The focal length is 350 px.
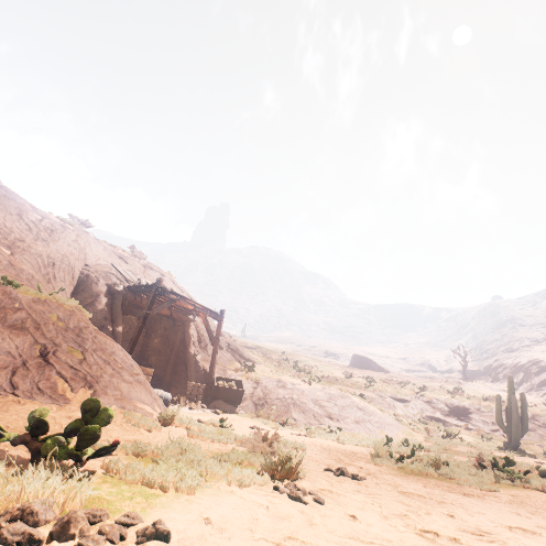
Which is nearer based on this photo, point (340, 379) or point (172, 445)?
point (172, 445)

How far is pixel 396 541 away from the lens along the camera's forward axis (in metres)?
2.83

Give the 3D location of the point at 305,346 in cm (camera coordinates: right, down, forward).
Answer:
(773, 1624, 8114)

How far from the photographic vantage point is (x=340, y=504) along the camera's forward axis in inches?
148

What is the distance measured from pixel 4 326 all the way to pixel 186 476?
22.7ft

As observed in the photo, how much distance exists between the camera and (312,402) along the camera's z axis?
18.5 metres

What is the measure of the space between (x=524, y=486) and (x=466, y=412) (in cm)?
2322

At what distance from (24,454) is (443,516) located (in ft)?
14.7

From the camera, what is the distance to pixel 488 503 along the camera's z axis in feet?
16.8

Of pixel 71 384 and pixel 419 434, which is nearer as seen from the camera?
pixel 71 384

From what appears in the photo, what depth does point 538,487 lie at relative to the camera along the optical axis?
23.5ft

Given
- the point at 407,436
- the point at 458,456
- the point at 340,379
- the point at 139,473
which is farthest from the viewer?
the point at 340,379

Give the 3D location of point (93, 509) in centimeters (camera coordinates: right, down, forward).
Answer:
(-112, 147, 246)

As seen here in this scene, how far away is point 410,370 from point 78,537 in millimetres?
74754

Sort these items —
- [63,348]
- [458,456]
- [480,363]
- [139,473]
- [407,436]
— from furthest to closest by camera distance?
[480,363]
[407,436]
[458,456]
[63,348]
[139,473]

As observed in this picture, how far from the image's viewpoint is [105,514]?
2.42 m

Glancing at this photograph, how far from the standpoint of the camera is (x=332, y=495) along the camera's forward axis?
414 cm

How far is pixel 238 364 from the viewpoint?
2258cm

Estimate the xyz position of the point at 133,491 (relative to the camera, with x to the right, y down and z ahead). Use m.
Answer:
(-1.12, 1.77, 3.15)

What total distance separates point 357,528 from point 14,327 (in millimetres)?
8423

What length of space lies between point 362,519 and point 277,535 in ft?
3.67

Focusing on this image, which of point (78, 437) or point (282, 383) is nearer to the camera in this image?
point (78, 437)

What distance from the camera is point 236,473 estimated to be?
13.9 ft
